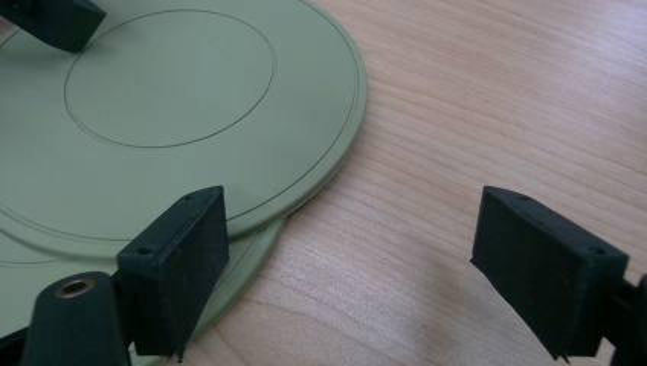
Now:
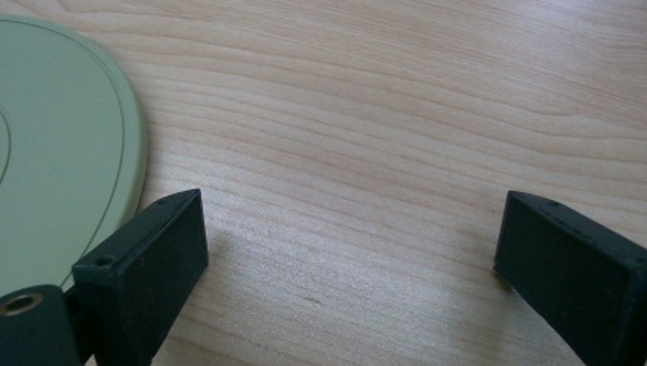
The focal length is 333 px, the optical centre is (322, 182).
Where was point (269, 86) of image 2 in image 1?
[396, 115]
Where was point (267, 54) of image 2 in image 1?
[394, 86]
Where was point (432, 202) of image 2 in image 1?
hidden
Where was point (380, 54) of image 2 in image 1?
[495, 100]
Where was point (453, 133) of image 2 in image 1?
[563, 182]
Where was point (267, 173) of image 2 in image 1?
[397, 192]
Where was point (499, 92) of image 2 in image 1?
[606, 150]
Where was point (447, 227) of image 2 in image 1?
hidden
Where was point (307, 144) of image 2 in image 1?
[431, 171]
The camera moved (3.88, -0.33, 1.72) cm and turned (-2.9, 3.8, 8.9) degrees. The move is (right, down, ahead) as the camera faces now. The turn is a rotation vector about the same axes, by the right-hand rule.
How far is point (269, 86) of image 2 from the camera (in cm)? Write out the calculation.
In image 1: (396, 115)
Lens distortion: small
Corrected for the turn = (396, 115) rotated by (2.9, -3.8, -8.9) degrees = (361, 89)
Disparity in x = 361 - 269 = 92 px
Pixels from centre = 361 - 322 = 39 px
Depth = (focal length · move right - pixels from centre · move ahead) / disparity = (333 · 3.88 - 39 · 1.72) / 92 = (1292.04 - 67.08) / 92 = 1224.96 / 92 = 13.3 cm
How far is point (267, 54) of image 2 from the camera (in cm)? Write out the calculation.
In image 1: (394, 86)
Lens distortion: small
Corrected for the turn = (394, 86) rotated by (2.9, -3.8, -8.9) degrees = (355, 60)
Disparity in x = 355 - 267 = 88 px
Pixels from centre = 355 - 322 = 33 px
Depth = (focal length · move right - pixels from centre · move ahead) / disparity = (333 · 3.88 - 33 · 1.72) / 88 = (1292.04 - 56.76) / 88 = 1235.28 / 88 = 14.0 cm
